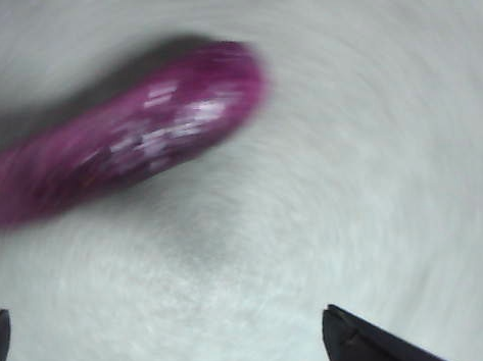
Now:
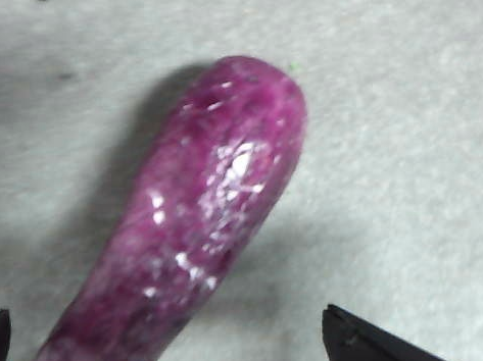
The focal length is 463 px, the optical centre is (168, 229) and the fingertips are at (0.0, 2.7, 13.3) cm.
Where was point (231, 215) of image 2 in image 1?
[193, 130]
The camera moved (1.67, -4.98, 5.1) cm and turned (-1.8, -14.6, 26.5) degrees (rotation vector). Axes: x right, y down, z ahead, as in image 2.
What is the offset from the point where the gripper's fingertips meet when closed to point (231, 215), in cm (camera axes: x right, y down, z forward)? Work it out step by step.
In image 1: (193, 130)
Lens distortion: small
Without the rotation = (193, 130) rotated by (1.8, 14.6, -26.5) degrees = (258, 83)
Disparity in y = 83 - 215 = -132 px
Pixels from centre = 83 - 229 = -146 px
Depth = (focal length * move down - pixels from centre * move ahead) / disparity = (463 * (-4.98) - (-146) * 5.1) / (-132) = (-2305.74 - (-744.6)) / (-132) = -1561.14 / (-132) = 11.8 cm
Right of the camera = (x - centre x) * depth / focal length = (231 - 168) * 11.8 / 463 = 1.6 cm
Down from the camera = (y - centre y) * depth / focal length = (215 - 229) * 11.8 / 463 = -0.4 cm
Offset = (right, down, depth) - fingertips = (1.6, -0.4, 11.8) - (0.0, 2.7, 13.3) = (1.6, -3.1, -1.5) cm
Is that point where the fingertips would close? no
